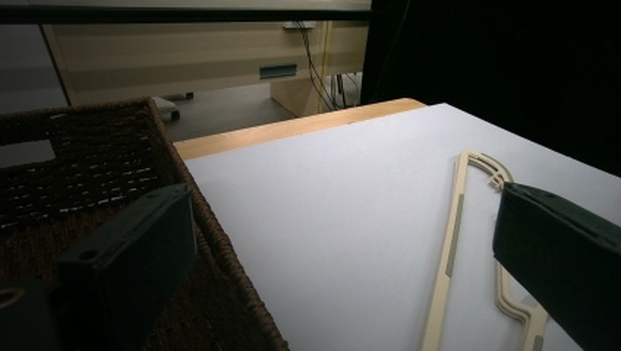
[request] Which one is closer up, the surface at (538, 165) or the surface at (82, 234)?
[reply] The surface at (82, 234) is in front.
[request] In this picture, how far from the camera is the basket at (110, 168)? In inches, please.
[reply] Maybe 13.1 inches.
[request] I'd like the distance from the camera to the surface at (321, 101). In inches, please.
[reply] I'd estimate 71.9 inches.
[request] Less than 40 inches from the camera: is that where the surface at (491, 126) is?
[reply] yes
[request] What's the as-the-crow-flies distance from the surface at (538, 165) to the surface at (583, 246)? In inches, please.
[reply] 21.8 inches or so.
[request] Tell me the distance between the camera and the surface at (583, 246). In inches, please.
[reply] Close to 2.6 inches.
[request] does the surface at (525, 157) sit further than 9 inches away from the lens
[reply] yes
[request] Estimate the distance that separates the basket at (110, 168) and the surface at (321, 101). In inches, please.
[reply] Roughly 62.0 inches.
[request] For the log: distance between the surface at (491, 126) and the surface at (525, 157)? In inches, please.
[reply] About 5.0 inches, straight-line.
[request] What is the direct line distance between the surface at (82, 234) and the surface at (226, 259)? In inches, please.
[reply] I'd say 9.3 inches.
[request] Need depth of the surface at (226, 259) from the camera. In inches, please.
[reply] About 6.2 inches from the camera.
